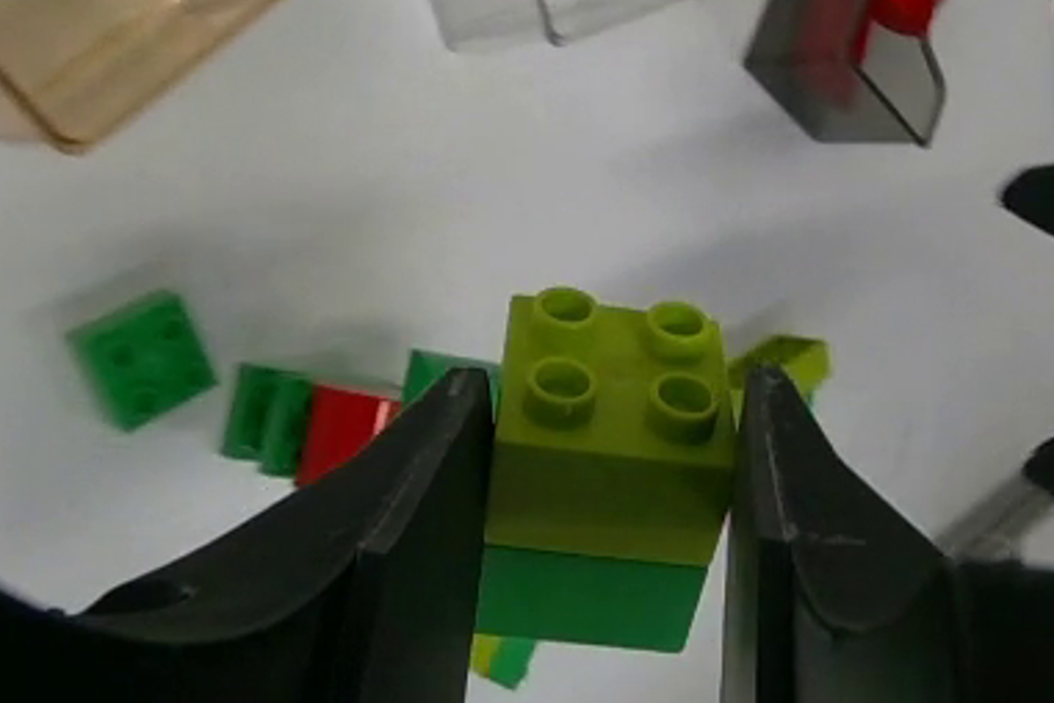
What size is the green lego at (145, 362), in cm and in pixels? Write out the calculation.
True span ~ 3.4 cm
Endpoints: (119, 310), (170, 412)
Span in the image = sqrt((170 - 119)**2 + (412 - 310)**2) = 114 px
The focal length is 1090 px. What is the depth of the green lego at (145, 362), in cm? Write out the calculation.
Distance = focal length * true span / span in the image = 1090 * 3.4 / 114 = 32.5 cm
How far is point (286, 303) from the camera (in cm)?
37.2
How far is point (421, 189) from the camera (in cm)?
40.7
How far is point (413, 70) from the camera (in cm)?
40.1
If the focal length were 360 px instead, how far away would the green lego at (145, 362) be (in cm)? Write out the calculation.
Distance = focal length * true span / span in the image = 360 * 3.4 / 114 = 10.7 cm
